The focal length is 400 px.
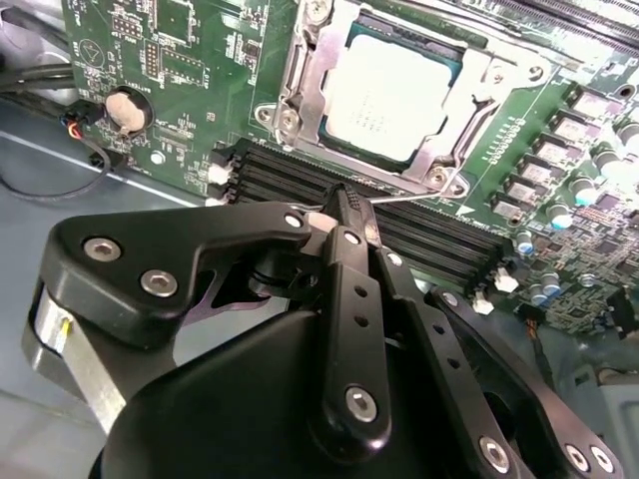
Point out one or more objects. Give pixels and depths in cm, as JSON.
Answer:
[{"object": "socket", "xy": [300, 74], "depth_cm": 15.9}]

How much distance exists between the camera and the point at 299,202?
206mm

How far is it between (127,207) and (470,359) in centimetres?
18.2

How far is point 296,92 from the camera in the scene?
16.4 centimetres

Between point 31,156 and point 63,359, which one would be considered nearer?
point 63,359

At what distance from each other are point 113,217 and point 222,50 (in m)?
0.113

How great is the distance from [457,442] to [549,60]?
135 mm

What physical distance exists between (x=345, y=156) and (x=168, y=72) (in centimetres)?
9.0

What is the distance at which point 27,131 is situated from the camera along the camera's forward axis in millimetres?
224

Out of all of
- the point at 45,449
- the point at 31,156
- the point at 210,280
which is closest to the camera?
the point at 210,280

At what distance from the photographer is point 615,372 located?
184 mm

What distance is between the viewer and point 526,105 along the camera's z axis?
0.152 meters

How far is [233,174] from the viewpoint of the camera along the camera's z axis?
0.191m

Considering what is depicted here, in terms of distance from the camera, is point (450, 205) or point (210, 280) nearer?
point (210, 280)

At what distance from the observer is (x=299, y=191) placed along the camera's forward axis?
0.201 metres

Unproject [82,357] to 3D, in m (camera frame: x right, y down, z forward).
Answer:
(-0.042, 0.022, 0.069)

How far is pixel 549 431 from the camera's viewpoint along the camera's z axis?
0.276 ft

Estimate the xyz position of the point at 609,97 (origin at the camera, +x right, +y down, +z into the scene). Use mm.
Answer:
(107, -51, 143)
